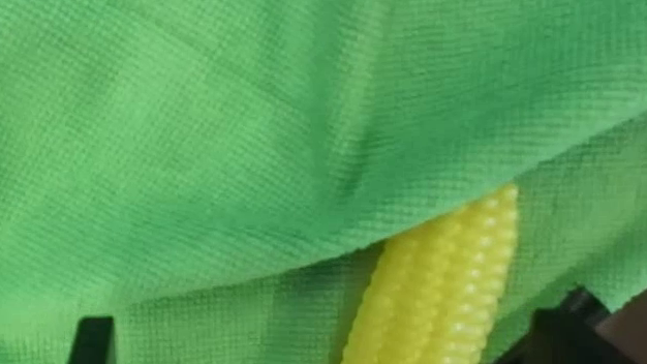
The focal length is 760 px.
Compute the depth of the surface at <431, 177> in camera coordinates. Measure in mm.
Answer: Somewhere near 173 mm.
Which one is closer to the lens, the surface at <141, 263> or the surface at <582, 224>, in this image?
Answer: The surface at <141, 263> is closer.
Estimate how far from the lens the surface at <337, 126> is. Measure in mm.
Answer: About 183 mm from the camera.
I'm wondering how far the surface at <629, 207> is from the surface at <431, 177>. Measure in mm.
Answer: ~69 mm
